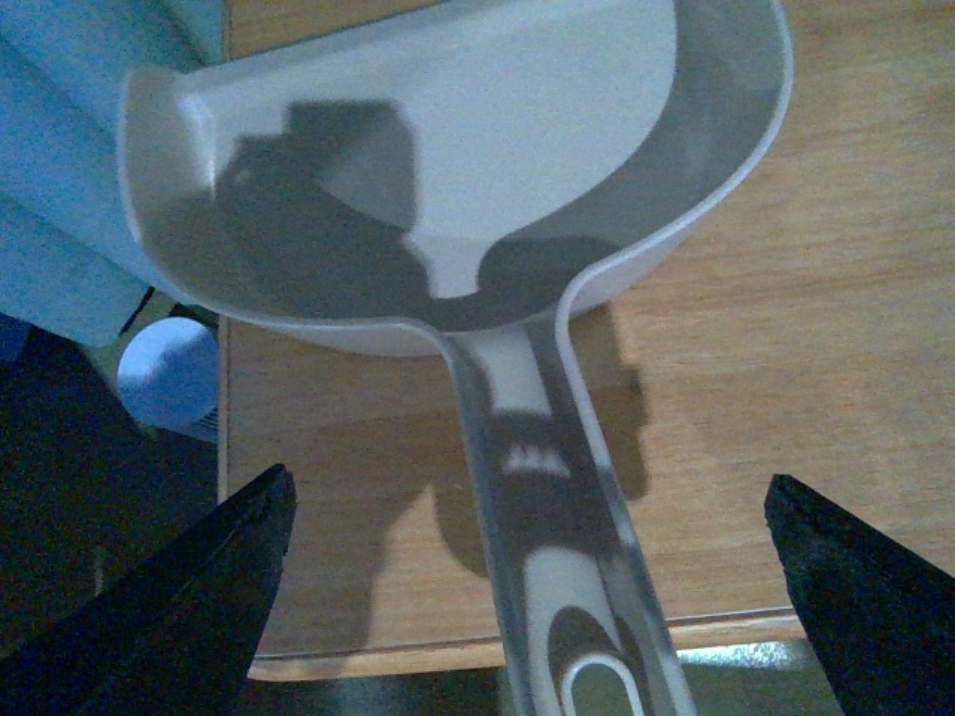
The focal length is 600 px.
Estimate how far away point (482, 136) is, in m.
0.238
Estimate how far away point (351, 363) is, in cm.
22.2
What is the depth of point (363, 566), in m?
0.203
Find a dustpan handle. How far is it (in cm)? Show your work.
Pixel: (578, 610)
Endpoints: (485, 554), (626, 506)
Apparent span = √((626 - 485)² + (554 - 506)²) = 149 px
Real span ≈ 3.1 cm
Distance from the camera = focal length · real span / apparent span = 600 · 3.1 / 149 = 12.5 cm
